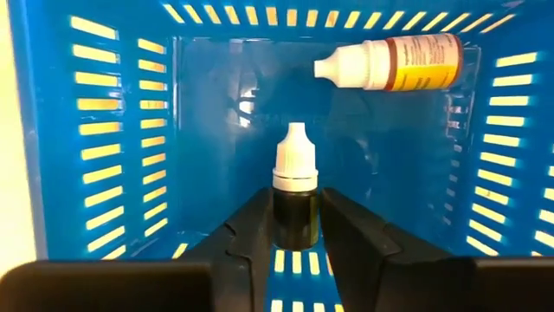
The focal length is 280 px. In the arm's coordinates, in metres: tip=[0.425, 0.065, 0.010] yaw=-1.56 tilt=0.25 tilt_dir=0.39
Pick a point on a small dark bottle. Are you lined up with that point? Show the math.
Small dark bottle: at (295, 212)
Where the gripper would land: (302, 203)
Gap right in the image ≈ -0.003 m
Gap up in the image ≈ -0.003 m
Image right, in the arm's axes = (cos(yaw), sin(yaw)) = (cos(-1.56), sin(-1.56)) = (0.011, -1.000)
Image up, in the arm's axes = (-sin(yaw), cos(yaw)) = (1.000, 0.011)
Move = gap right * image right + gap up * image up = -0.003 * (0.011, -1.000) + (-0.003) * (1.000, 0.011) = (-0.003, 0.003) m
Goal = tip + move = (0.425, 0.065) + (-0.003, 0.003) = (0.422, 0.068) m
Length of the move = sqrt((-0.003)^2 + 0.003^2) = 0.004 m
Lined up (within 0.02 m)? 0.004 < 0.02, so yes
